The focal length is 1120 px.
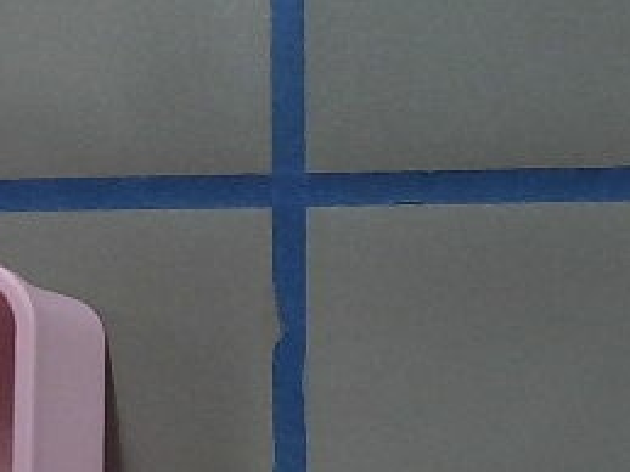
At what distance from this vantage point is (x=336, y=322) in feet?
1.109

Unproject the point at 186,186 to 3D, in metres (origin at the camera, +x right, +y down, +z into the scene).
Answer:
(-0.039, -0.015, 0.342)

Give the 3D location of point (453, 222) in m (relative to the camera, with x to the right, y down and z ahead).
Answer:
(0.041, -0.004, 0.338)

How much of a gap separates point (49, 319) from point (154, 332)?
0.087 meters

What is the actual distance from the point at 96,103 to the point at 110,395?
0.089m

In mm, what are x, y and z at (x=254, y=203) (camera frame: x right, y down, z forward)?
(-18, -10, 341)

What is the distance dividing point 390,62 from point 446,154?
0.033 m

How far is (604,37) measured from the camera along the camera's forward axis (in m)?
0.339

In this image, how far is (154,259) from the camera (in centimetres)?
34.1

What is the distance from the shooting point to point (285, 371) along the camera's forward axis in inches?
13.31

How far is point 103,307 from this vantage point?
34.1 centimetres

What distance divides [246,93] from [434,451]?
0.122m

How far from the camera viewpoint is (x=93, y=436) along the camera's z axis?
31.8cm

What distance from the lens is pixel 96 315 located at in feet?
1.095

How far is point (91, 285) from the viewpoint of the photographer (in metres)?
0.341

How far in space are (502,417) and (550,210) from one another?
6.3cm

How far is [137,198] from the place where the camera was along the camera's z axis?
1.123 ft

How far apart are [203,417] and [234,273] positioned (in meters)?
0.044
